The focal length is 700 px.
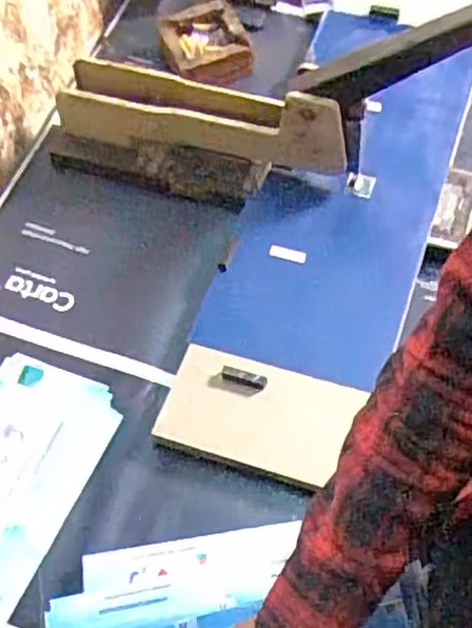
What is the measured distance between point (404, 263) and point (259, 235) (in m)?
0.200

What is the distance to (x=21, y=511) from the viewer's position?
656 mm

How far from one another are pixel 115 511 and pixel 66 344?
199 mm

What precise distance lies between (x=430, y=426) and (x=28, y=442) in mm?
409

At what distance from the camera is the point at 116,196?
0.868 m

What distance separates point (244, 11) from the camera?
987mm

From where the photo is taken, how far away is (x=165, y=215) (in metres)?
0.863

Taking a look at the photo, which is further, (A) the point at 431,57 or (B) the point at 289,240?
(B) the point at 289,240

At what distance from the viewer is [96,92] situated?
2.749 ft

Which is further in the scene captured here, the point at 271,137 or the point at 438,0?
the point at 438,0

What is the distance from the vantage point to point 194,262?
85.4cm

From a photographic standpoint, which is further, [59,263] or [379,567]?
[59,263]

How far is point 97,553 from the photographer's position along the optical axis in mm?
644

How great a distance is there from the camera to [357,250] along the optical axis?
88.1cm

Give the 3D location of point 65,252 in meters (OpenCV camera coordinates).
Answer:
(-0.196, -0.069, 0.842)

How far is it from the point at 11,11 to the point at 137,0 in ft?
0.824

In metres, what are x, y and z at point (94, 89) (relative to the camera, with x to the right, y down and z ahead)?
(-0.159, -0.252, 0.841)

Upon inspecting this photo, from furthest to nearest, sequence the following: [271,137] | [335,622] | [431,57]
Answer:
[271,137]
[431,57]
[335,622]

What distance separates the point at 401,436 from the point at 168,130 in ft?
1.681

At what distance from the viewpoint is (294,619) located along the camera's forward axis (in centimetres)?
43.2

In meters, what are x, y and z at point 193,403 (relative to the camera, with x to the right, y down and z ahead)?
(-0.042, 0.089, 0.692)

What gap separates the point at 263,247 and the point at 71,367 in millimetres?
266

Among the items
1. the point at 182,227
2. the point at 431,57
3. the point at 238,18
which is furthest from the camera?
the point at 238,18
